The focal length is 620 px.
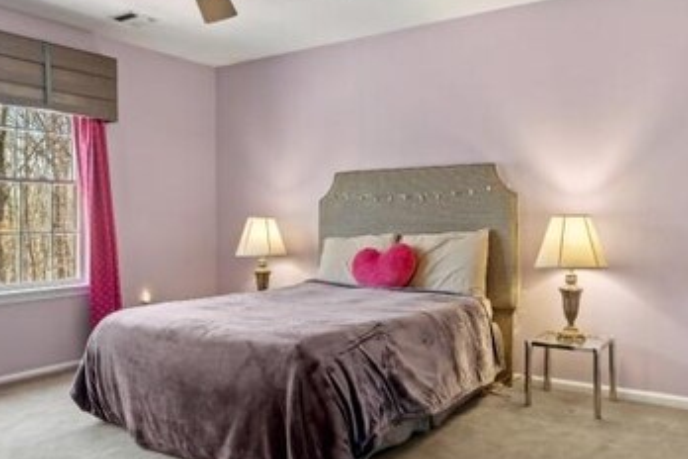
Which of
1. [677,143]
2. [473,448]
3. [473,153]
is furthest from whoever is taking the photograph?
[473,153]

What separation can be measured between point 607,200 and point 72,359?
3980 mm

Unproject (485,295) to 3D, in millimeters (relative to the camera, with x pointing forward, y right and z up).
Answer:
(4085, 933, -436)

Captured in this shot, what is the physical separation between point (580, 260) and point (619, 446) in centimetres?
107

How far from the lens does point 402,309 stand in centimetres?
341

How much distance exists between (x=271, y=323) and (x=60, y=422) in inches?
56.8

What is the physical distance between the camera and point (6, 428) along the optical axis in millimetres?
3401

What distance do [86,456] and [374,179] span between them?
2770mm

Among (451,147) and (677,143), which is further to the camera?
(451,147)

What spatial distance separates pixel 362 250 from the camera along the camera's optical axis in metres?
4.49

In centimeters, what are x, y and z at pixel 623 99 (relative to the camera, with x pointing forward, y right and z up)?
(382, 173, 80)

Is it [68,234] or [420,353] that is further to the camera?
[68,234]

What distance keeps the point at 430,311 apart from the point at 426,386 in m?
0.46

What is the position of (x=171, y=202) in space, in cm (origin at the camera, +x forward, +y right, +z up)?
(553, -151, 23)

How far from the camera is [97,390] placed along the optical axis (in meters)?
3.40

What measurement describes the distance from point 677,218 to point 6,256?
4.44m

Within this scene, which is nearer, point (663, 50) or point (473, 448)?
point (473, 448)

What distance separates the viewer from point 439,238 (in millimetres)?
4296

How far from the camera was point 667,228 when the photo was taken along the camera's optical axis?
12.1 feet

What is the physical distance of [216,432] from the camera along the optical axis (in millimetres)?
2789

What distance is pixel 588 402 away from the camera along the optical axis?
376 cm

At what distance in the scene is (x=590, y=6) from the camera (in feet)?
12.9

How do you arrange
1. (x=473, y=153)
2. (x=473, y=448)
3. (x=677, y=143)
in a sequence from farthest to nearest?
(x=473, y=153), (x=677, y=143), (x=473, y=448)
